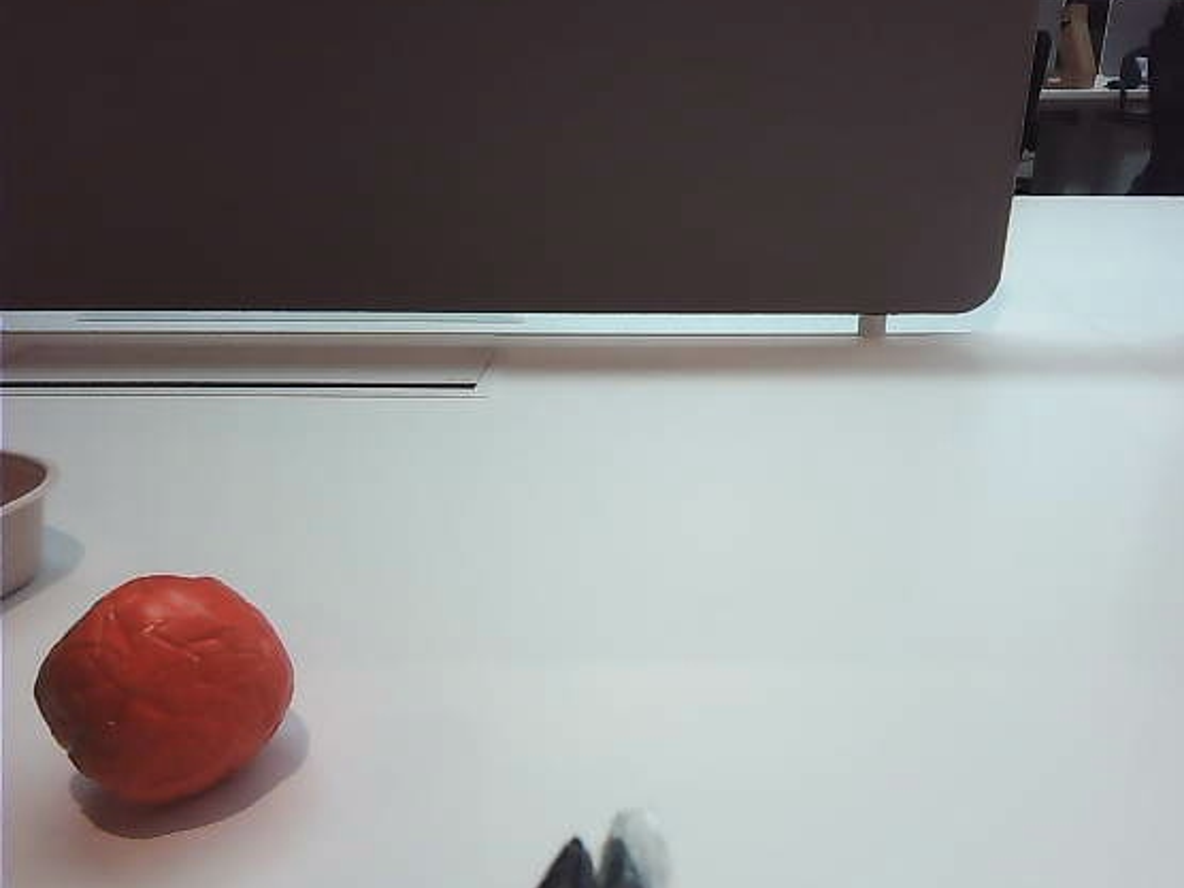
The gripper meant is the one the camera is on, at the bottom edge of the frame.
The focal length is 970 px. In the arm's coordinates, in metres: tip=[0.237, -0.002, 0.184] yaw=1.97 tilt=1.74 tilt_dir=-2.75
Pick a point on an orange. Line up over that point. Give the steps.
Orange: pixel (162, 684)
Where the gripper would land: below the picture
Gap right in the picture ≈ -0.163 m
Gap up in the picture ≈ 0.183 m
Picture right, in the arm's axes = (cos(yaw), sin(yaw)) = (cos(1.97), sin(1.97)) = (-0.389, 0.921)
Picture up, in the arm's axes = (-sin(yaw), cos(yaw)) = (-0.921, -0.389)
Move = gap right · picture right + gap up · picture up = -0.163 · (-0.389, 0.921) + 0.183 · (-0.921, -0.389) = (-0.105, -0.221) m
Goal = tip + move = (0.237, -0.002) + (-0.105, -0.221) = (0.132, -0.223) m
Length of the move = √((-0.105)² + (-0.221)²) = 0.245 m
Lined up before moving (within 0.02 m)? 0.245 ≥ 0.02, so no
